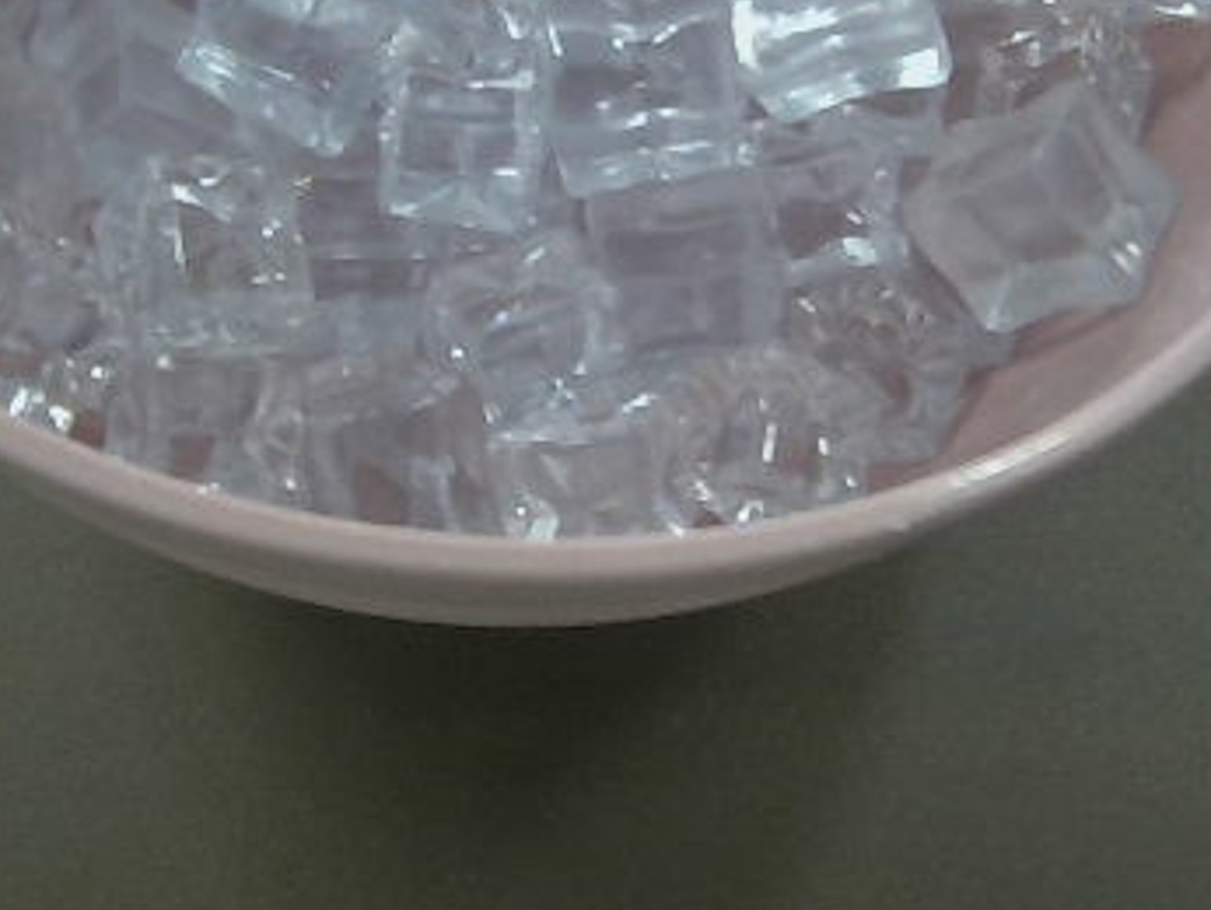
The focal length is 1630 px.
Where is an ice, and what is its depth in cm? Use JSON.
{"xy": [1037, 211], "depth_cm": 20.1}
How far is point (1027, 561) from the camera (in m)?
0.249
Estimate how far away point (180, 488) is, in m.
0.137
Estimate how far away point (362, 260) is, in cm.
19.7
